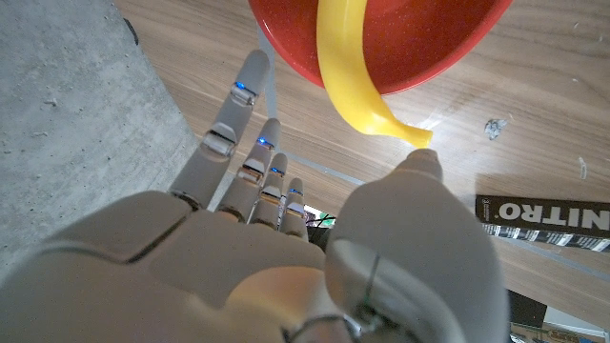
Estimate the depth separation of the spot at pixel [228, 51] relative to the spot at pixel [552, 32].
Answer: 12.5 centimeters.
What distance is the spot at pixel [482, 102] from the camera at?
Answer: 20.9 centimeters.
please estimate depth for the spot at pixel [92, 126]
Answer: 31.5 centimeters.
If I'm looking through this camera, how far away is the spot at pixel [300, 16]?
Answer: 18.4 centimeters.
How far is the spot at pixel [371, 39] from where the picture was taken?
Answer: 18.6 centimeters.
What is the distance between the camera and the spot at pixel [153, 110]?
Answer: 40.6 centimeters.
